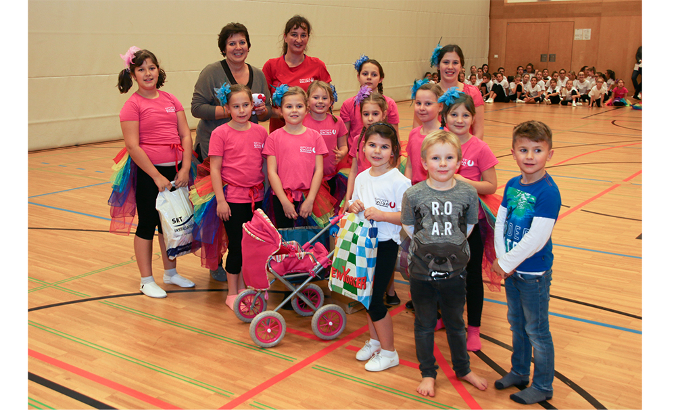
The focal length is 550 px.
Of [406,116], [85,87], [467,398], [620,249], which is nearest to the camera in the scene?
[467,398]

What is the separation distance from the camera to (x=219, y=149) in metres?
3.21

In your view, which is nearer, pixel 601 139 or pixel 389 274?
pixel 389 274

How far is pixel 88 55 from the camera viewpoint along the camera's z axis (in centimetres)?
869

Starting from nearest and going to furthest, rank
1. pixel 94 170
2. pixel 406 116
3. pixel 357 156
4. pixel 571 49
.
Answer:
pixel 357 156, pixel 94 170, pixel 406 116, pixel 571 49

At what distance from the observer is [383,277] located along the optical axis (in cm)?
262

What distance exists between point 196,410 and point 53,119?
7.58 meters

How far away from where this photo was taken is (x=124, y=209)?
3670 mm

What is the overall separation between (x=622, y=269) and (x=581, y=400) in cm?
184

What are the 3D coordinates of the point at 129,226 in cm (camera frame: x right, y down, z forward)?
(-139, 13, 369)

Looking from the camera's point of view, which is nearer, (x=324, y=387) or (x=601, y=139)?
(x=324, y=387)

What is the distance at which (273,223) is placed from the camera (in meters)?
3.45

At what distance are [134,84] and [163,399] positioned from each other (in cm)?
783

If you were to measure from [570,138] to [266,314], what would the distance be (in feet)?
27.2

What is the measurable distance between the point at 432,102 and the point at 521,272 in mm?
1079

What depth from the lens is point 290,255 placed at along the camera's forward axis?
2963 millimetres

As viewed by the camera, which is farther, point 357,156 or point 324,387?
point 357,156

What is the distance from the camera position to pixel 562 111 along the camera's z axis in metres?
13.6

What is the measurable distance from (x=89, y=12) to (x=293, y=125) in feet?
22.4

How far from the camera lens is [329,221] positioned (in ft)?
10.3

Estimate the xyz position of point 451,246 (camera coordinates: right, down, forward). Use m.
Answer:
(0.47, 0.16, 2.31)

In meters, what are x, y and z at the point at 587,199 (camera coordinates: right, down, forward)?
(2.58, -0.09, 5.73)

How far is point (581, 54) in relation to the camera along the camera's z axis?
17.4 meters
